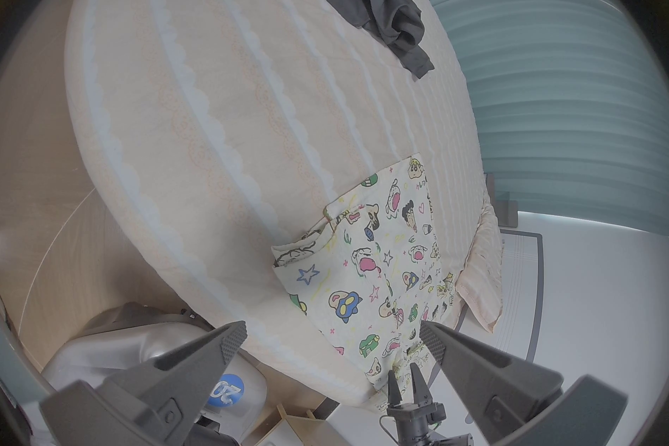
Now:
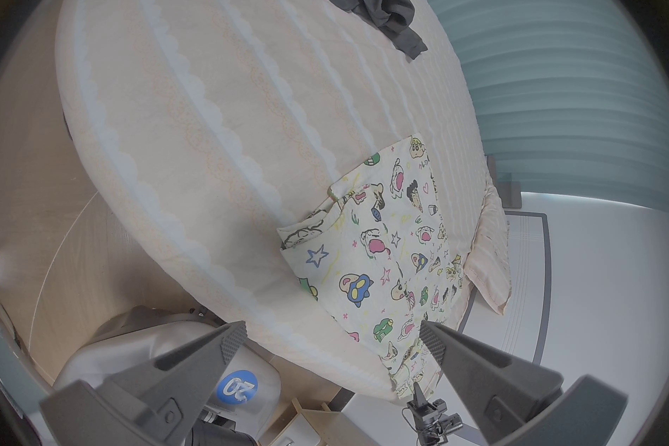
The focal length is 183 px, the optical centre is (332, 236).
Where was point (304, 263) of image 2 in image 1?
[295, 280]
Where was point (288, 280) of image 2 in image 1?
[279, 295]
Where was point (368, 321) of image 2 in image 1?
[355, 337]
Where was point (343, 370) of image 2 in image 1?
[328, 381]
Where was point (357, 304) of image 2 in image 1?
[345, 320]
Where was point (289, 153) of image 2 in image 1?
[288, 173]
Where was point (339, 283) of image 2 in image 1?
[328, 300]
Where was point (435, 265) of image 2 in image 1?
[426, 282]
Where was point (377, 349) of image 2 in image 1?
[361, 364]
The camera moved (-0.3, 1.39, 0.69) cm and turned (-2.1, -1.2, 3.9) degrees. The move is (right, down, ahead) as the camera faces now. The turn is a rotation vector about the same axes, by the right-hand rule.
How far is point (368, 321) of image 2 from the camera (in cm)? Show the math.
In image 1: (355, 337)
Lens distortion: too large to triangulate
Estimated depth: about 24.6 cm
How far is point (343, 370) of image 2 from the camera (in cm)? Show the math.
In image 1: (328, 381)
Lens distortion: too large to triangulate
Estimated depth: about 24.5 cm
